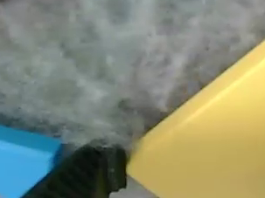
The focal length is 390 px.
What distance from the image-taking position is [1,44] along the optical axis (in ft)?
0.34

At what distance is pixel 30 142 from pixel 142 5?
1.97 inches

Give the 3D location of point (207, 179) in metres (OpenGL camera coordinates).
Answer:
(0.020, -0.022, -0.107)

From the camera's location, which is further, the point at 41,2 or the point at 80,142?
the point at 80,142

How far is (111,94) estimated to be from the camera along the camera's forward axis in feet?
0.35

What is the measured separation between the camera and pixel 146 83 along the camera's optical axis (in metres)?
0.10

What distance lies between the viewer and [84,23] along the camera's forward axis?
0.10 meters

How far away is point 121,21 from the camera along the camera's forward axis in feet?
0.31

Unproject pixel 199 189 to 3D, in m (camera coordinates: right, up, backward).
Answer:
(0.019, -0.025, -0.110)

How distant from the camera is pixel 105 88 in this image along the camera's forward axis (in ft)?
0.35

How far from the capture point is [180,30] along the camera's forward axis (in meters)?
0.09

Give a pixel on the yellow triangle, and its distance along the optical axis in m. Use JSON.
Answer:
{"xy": [248, 107], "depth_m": 0.093}

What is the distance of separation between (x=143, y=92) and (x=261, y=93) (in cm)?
3.1

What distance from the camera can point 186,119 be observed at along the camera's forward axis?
99 mm

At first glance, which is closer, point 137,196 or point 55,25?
point 55,25

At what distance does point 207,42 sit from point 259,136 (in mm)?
27

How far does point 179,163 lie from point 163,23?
0.04 m
